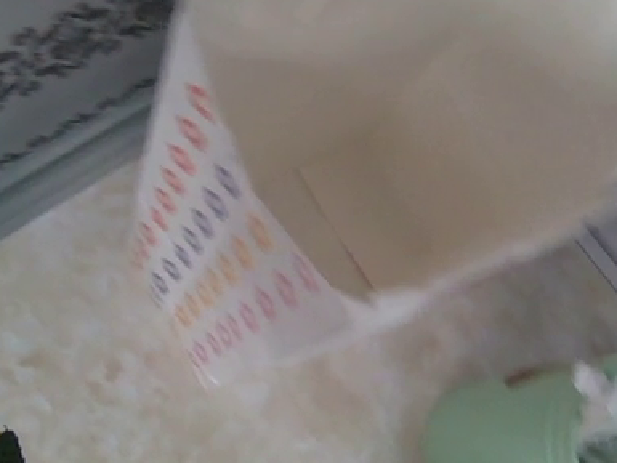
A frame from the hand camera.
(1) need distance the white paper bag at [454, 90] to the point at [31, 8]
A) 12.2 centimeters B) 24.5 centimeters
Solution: B
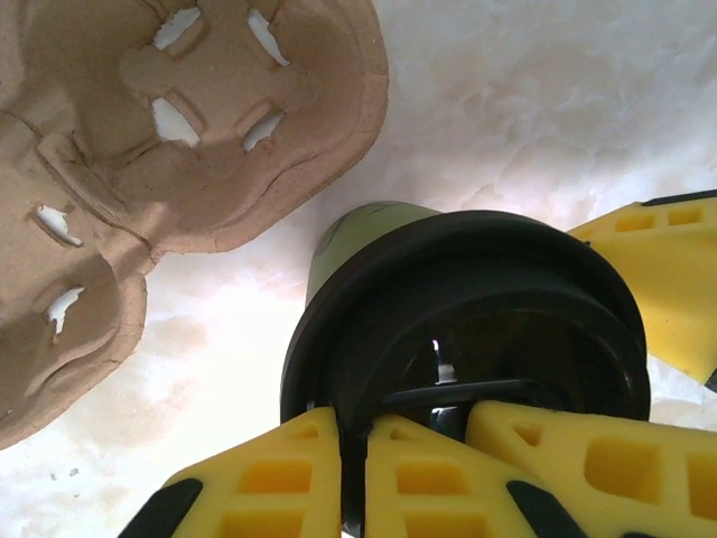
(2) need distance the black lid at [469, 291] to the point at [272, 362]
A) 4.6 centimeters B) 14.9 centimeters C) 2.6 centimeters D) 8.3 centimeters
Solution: B
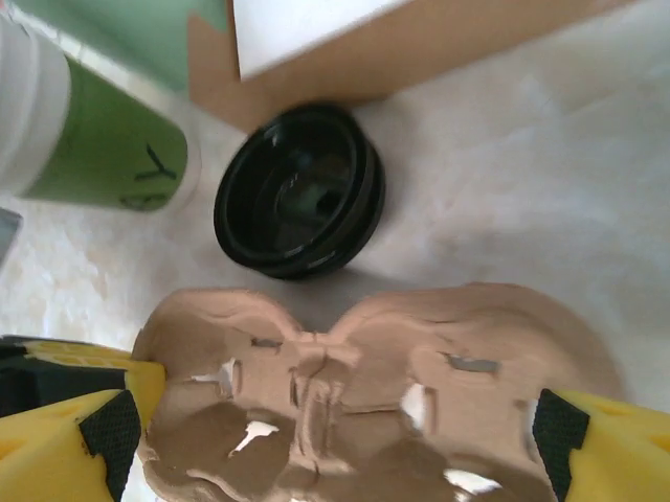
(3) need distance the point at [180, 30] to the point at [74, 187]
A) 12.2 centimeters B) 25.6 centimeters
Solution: A
